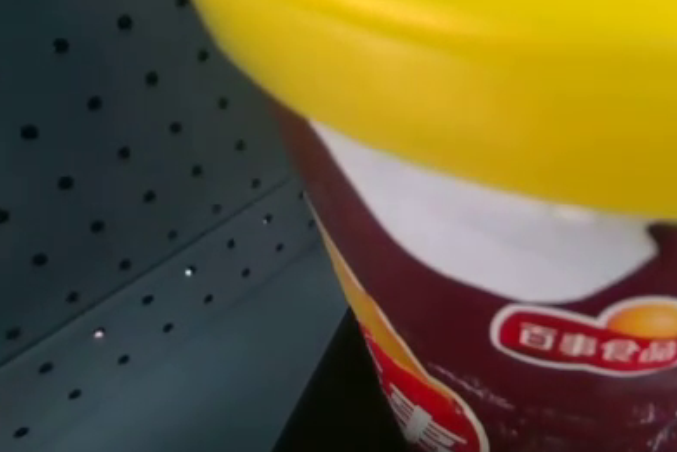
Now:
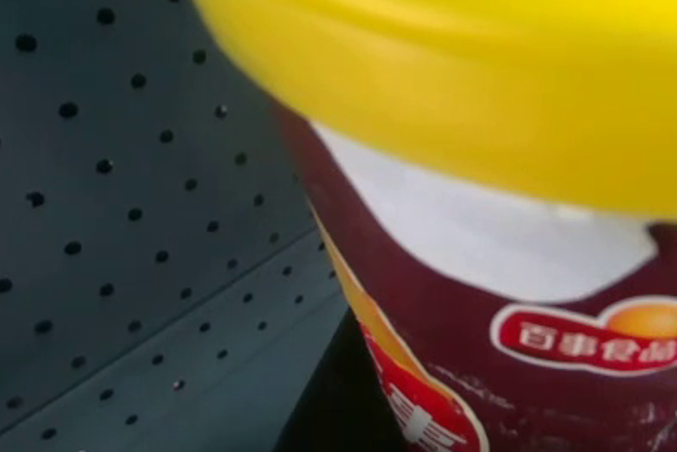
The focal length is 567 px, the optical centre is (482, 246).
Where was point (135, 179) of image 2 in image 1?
[64, 146]
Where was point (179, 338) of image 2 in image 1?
[120, 310]
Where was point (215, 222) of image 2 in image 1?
[152, 192]
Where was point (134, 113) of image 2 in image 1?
[58, 78]
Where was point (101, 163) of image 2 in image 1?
[26, 130]
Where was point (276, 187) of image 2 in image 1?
[213, 157]
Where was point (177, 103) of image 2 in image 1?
[103, 69]
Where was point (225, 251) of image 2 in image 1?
[164, 222]
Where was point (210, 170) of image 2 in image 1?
[143, 138]
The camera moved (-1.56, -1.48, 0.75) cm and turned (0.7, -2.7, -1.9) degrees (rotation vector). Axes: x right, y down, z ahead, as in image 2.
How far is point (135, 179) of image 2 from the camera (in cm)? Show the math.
Same point in image 1: (64, 146)
Lens distortion: small
Without the rotation = (64, 146) rotated by (-0.7, 2.7, 1.9) degrees = (108, 143)
Parallax in y = 143 − 179 = -36 px
Pixels from centre = 143 − 246 = -103 px
Depth = (focal length × move down − pixels from centre × move ahead) ÷ parallax = (567 × (-1.48) − (-103) × 0.75) ÷ (-36) = (-839.16 − (-77.25)) ÷ (-36) = -761.91 ÷ (-36) = 21.2 cm
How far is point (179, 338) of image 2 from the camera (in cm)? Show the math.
Same point in image 1: (120, 310)
Lens distortion: small
Without the rotation = (120, 310) rotated by (-0.7, 2.7, 1.9) degrees = (154, 304)
Parallax in y = 304 − 338 = -34 px
Pixels from centre = 304 − 246 = 58 px
Depth = (focal length × move down − pixels from centre × move ahead) ÷ parallax = (567 × (-1.48) − 58 × 0.75) ÷ (-34) = (-839.16 − 43.5) ÷ (-34) = -882.66 ÷ (-34) = 26.0 cm
